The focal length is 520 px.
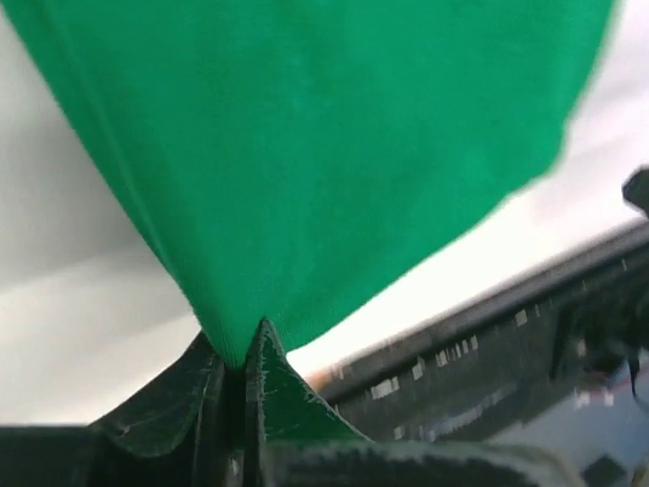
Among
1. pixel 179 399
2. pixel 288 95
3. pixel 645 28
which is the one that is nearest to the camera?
pixel 179 399

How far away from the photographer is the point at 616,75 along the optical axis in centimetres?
29.1

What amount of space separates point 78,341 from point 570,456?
525mm

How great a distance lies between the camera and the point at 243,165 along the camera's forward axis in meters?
0.172

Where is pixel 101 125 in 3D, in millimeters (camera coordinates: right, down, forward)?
(-65, -34, 144)

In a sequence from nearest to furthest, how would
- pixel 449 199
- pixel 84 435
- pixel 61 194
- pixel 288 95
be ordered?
pixel 84 435
pixel 61 194
pixel 288 95
pixel 449 199

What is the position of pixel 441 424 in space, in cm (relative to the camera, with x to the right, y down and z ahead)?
(7.6, 12.0, 35.5)

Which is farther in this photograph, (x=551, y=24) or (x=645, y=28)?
(x=645, y=28)

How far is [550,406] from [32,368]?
1.343ft

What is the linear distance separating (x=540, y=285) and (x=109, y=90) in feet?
0.969

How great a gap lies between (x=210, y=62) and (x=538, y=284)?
0.269 metres

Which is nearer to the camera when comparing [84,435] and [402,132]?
[84,435]

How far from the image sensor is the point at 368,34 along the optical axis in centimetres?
18.1

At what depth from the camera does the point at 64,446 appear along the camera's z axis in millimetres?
31

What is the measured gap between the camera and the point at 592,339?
42.4 cm

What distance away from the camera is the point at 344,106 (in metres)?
0.189

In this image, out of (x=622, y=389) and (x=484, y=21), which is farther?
(x=622, y=389)

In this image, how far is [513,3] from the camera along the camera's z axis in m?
0.212

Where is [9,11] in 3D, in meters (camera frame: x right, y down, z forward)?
(-0.078, -0.057, 0.119)

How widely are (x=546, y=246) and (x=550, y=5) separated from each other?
0.152 m

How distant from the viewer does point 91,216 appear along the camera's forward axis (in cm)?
15.5

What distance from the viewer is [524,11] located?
21.7cm

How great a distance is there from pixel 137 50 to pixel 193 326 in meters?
0.104
